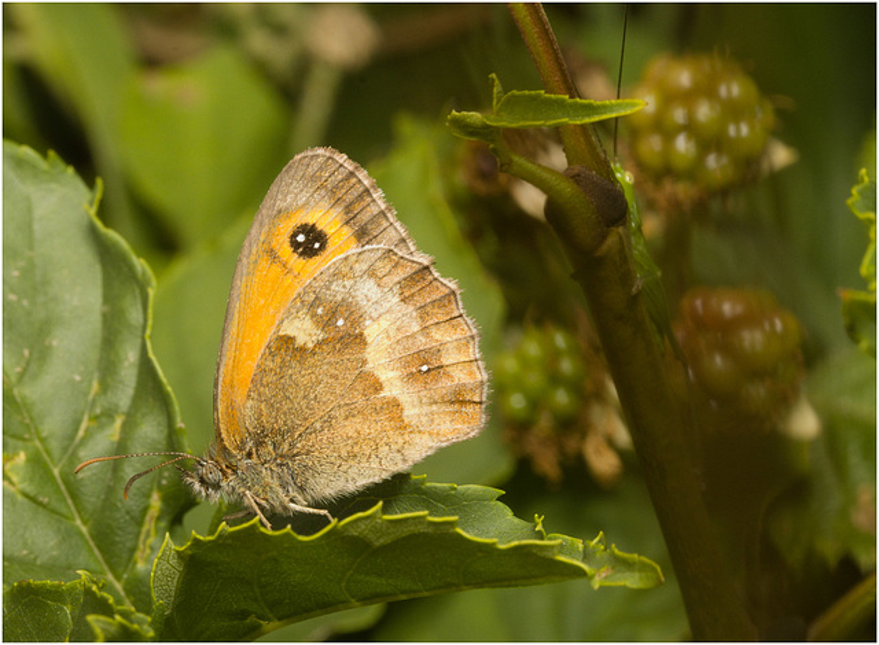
Depth to the unripe blackberry at column 699, row 122, please.
Answer: It's 9.9 cm away.
What's nearer the camera in this picture, pixel column 85, row 507 or pixel column 121, row 166?
Answer: Pixel column 85, row 507 is the nearer one.
Estimate the true distance between the unripe blackberry at column 699, row 122 and pixel column 368, row 443.
Answer: Around 3.6 cm.
